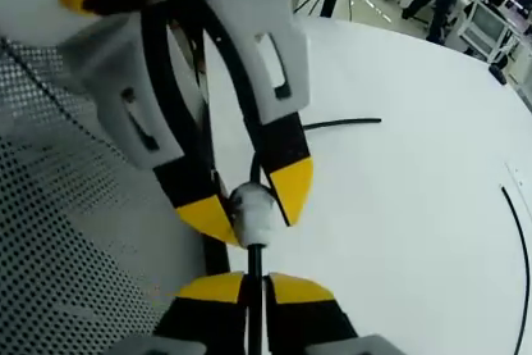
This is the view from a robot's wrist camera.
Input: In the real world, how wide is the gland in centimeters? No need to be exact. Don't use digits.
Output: Two centimetres
